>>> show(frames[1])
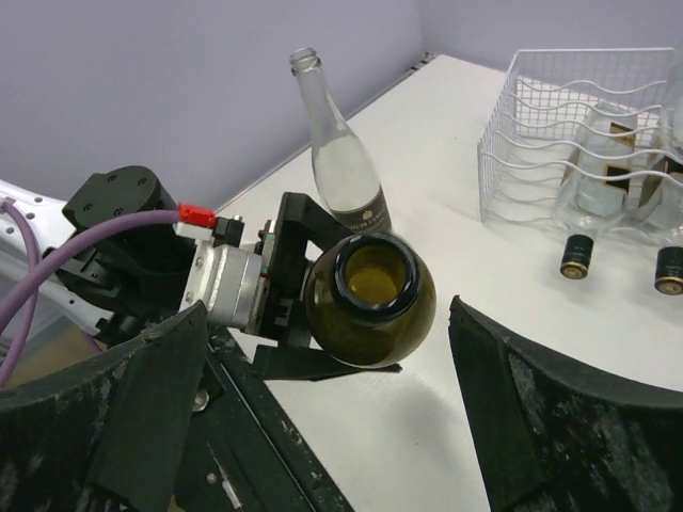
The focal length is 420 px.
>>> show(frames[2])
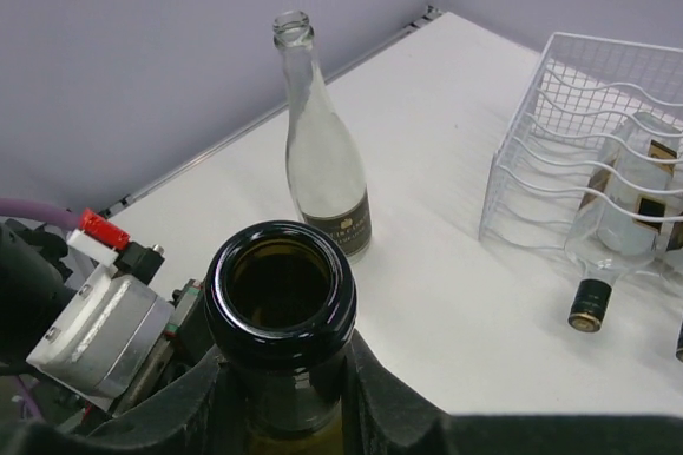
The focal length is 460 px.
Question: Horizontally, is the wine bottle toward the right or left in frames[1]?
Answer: right

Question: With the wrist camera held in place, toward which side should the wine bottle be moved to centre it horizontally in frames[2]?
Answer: left

